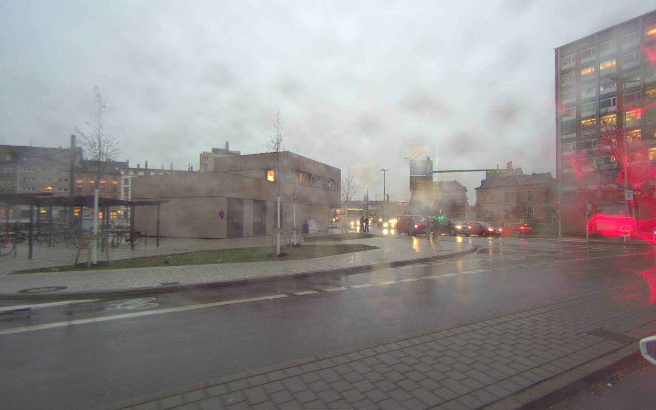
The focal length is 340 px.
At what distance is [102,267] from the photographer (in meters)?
10.4

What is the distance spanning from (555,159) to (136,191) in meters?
80.1

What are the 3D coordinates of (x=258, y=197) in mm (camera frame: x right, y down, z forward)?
(-6060, -781, 28389)

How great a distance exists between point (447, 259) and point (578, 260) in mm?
20909

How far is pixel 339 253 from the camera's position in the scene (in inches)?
540

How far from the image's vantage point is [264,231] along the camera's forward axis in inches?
1127

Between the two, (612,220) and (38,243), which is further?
(612,220)

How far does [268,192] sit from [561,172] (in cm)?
7061

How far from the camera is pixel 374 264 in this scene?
1033 cm

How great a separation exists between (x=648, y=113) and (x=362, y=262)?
33.4 ft

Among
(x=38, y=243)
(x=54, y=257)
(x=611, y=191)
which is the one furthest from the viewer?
(x=611, y=191)

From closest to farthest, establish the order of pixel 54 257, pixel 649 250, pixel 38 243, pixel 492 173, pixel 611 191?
pixel 54 257 < pixel 38 243 < pixel 649 250 < pixel 611 191 < pixel 492 173

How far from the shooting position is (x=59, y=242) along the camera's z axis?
1886cm

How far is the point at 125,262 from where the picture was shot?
11.4 metres

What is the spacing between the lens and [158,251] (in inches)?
619

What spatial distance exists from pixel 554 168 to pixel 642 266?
190 feet

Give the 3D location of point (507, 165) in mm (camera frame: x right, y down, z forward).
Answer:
(15143, -3444, 28766)

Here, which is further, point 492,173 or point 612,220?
point 492,173

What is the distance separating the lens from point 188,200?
24.4 m

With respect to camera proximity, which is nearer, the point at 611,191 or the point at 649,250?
the point at 649,250

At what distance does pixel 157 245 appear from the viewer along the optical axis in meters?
18.1

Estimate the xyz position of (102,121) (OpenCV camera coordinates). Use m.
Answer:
(-7.89, -2.85, 11.62)

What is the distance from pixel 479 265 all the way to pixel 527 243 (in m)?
55.0
